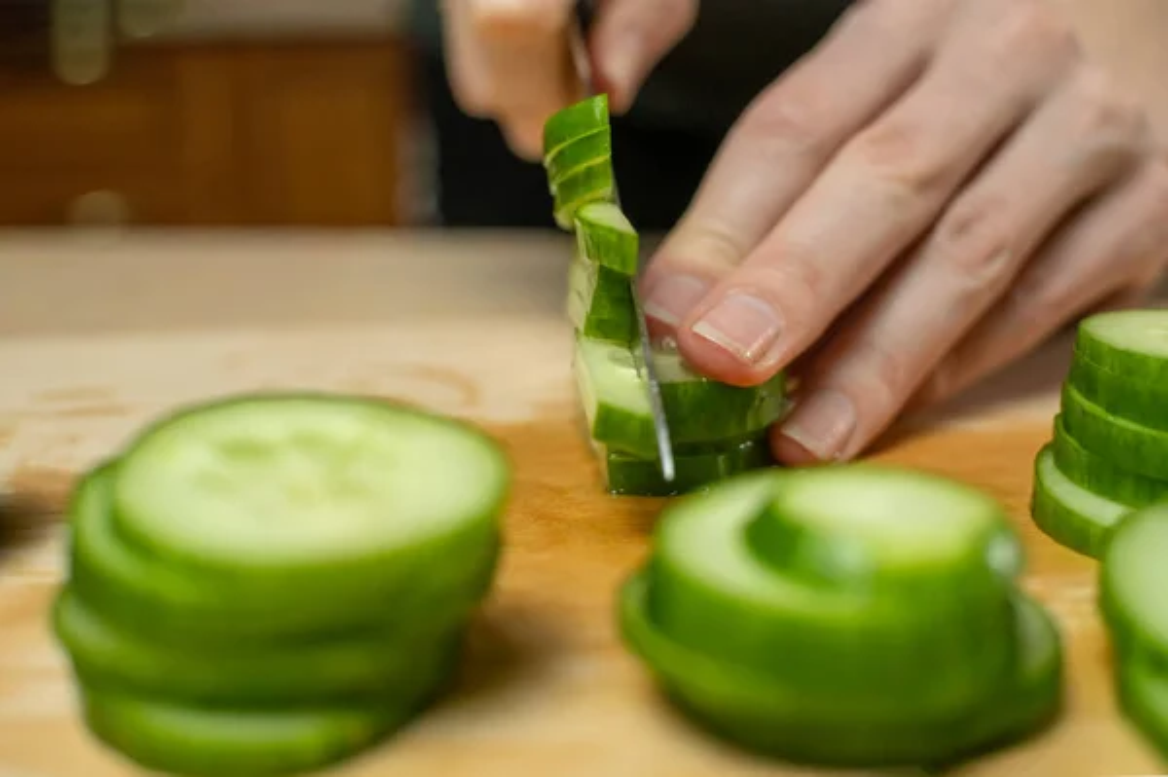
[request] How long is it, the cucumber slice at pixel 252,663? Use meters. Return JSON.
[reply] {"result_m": 0.041}
